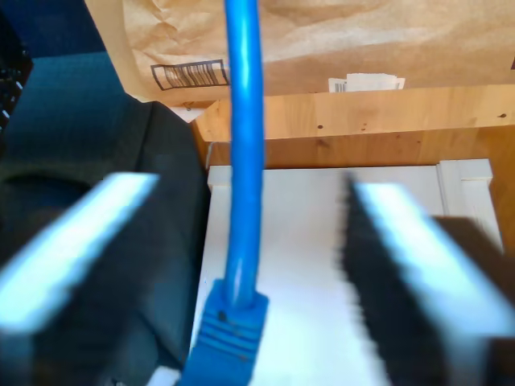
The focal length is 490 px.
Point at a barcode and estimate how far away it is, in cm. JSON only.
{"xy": [199, 74], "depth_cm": 47.2}
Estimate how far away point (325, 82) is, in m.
0.47
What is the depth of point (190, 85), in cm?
48.6
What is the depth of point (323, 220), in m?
1.89
